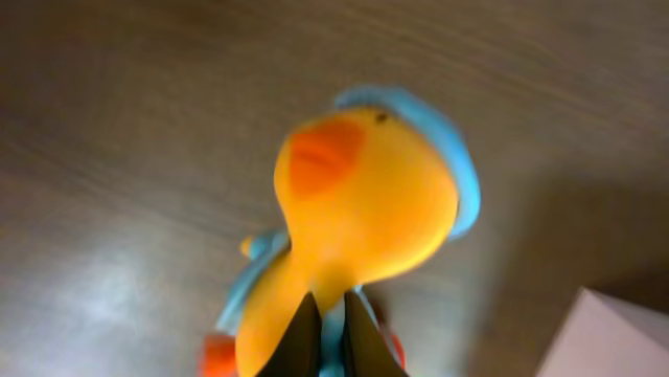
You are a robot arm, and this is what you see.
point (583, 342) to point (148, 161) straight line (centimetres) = 34.8
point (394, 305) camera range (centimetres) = 27.4
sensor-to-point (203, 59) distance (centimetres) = 24.9
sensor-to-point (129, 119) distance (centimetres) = 26.2
